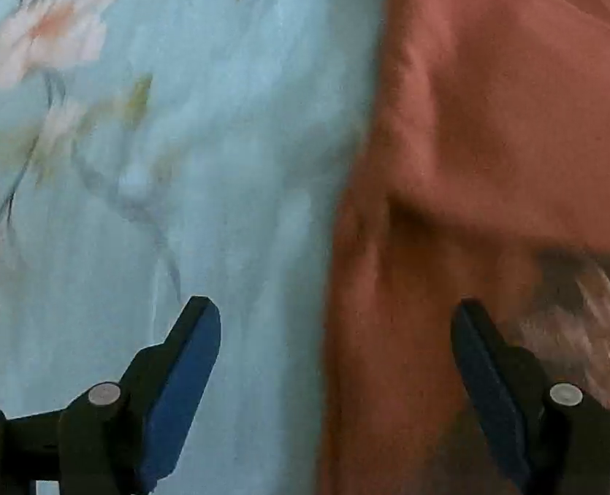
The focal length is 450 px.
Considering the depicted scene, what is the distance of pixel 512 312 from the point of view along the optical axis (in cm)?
15.1

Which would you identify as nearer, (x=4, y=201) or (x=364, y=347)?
(x=364, y=347)

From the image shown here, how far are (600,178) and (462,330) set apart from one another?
4.77 inches

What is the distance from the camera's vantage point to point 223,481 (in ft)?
0.431

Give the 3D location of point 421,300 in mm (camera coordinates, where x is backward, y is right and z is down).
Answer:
(-154, 40, 19)

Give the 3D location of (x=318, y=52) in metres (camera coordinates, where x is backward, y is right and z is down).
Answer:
(-0.202, 0.006, -0.093)

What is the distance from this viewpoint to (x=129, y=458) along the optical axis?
0.068 m

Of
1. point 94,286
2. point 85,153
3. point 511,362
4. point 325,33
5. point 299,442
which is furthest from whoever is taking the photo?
point 325,33

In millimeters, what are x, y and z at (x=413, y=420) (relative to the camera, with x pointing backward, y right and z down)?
(-137, 34, 57)

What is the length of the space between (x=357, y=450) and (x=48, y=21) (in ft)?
0.902

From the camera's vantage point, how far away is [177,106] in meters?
0.192

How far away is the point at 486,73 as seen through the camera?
0.616 ft

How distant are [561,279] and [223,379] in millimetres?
130

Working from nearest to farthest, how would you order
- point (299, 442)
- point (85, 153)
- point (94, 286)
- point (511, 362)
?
point (511, 362) < point (299, 442) < point (94, 286) < point (85, 153)

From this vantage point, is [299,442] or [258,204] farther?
[258,204]

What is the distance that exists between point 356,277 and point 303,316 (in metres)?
0.023

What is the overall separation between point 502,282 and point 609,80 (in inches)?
5.22

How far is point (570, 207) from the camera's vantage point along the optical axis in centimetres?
16.4

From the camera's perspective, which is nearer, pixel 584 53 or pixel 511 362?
pixel 511 362

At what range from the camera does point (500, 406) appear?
0.079 meters

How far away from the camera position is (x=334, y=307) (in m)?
0.154

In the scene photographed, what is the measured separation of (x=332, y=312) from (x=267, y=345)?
0.98 inches

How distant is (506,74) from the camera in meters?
0.187
